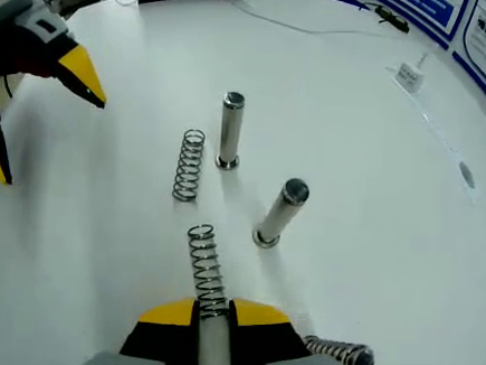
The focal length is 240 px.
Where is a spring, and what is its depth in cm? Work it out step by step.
Location: (202, 243)
Edges: (193, 273), (220, 268)
Span in the image = √((220 - 193)² + (273 - 268)²) = 27 px
True span ≈ 1.5 cm
Distance from the camera = focal length · true span / span in the image = 240 · 1.5 / 27 = 13.3 cm
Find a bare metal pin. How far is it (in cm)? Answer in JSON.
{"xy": [227, 159], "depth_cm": 15.7}
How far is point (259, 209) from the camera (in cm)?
15.0
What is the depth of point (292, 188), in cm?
9.2
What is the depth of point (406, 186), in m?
0.16
